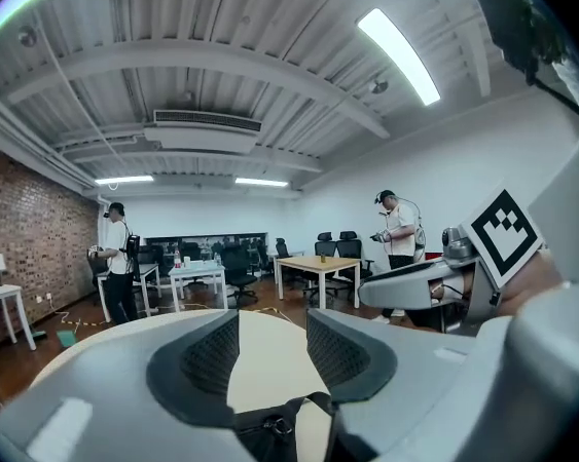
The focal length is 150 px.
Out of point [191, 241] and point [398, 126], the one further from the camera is point [191, 241].
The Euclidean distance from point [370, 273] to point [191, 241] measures 4.22 m.
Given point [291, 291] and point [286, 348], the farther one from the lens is point [291, 291].
